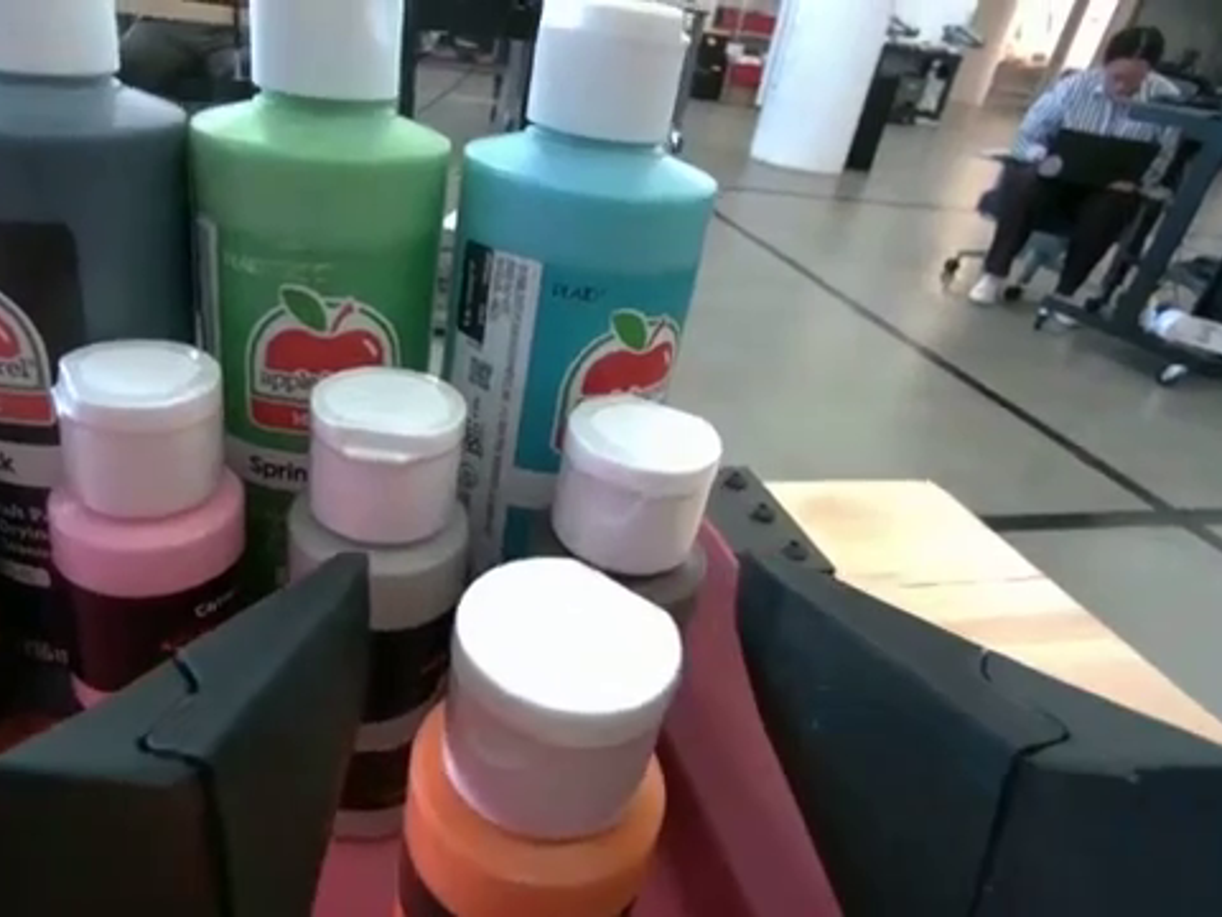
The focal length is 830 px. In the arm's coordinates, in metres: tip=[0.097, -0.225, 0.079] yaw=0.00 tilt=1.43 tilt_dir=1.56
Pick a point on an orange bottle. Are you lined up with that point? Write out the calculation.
Orange bottle: at (538, 739)
Spot straight below the gripper: (574, 590)
Error right in the image ≈ -0.006 m
Error up in the image ≈ -0.026 m
Image right, in the arm's axes = (cos(yaw), sin(yaw)) = (cos(0.00), sin(0.00)) = (1.000, 0.000)
Image up, in the arm's axes = (-sin(yaw), cos(yaw)) = (0.000, 1.000)
Move = error right × image right + error up × image up = -0.006 × (1.000, 0.000) + (-0.026) × (0.000, 1.000) = (-0.006, -0.026) m
New position = tip + move = (0.097, -0.225) + (-0.006, -0.026) = (0.091, -0.251) m
Distance to move = √((-0.006)² + (-0.026)²) = 0.027 m
Lined up (within 0.02 m)? 0.027 ≥ 0.02, so no
